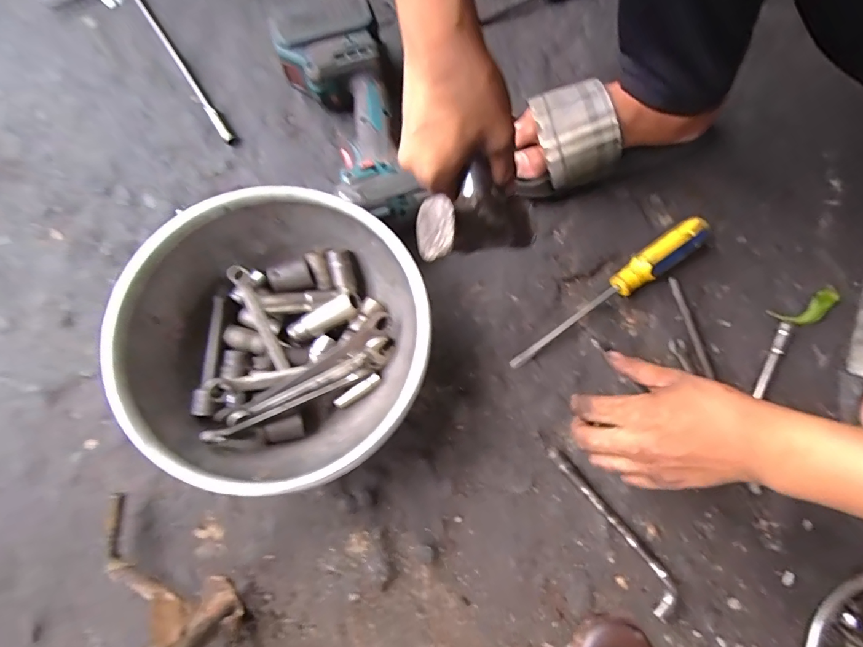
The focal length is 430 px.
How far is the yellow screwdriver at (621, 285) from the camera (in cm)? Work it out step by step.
Opposite edges: (511, 368), (707, 221)
Physical size parallel to the image plane ≈ 25.7 cm
Size in pixels = √((707 − 511)² + (368 − 221)²) = 245 px
Distance = focal length × physical size ÷ size in pixels = 430 × 25.7 ÷ 245 = 45.1 cm
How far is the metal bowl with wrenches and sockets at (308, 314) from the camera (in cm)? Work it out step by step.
Opposite edges: (100, 340), (432, 340)
Physical size parallel to the image plane ≈ 31.6 cm
Size in pixels = 432 − 100 = 332 px
Distance = focal length × physical size ÷ size in pixels = 430 × 31.6 ÷ 332 = 40.9 cm
